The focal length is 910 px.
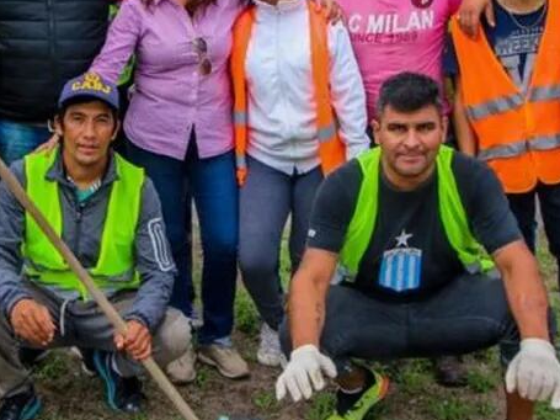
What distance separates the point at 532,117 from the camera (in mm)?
3942

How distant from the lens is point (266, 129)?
153 inches

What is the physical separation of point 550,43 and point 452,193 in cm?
92

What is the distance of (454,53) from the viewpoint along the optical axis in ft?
12.9

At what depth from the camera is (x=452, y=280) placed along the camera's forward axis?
3.62 m

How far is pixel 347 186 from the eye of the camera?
11.2ft

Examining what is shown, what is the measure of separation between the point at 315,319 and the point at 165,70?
1282 millimetres

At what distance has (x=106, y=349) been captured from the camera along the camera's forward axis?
368cm

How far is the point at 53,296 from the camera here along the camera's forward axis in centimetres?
365

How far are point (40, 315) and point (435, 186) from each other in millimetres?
1542

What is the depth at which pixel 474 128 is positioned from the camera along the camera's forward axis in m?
3.99

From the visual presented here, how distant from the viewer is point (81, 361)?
4.22 metres

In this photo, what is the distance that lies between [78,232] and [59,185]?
0.20 metres

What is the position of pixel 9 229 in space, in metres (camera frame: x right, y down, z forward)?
(-1.07, 0.08, 3.56)

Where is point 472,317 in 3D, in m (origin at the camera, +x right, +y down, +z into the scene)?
(0.72, 0.40, 3.51)

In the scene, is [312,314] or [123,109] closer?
[312,314]

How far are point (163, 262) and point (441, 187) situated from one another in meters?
1.13

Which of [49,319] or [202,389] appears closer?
[49,319]

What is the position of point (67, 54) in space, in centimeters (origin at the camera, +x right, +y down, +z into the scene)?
(-91, -66, 382)

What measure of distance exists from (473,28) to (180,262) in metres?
1.67

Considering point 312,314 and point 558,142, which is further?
point 558,142
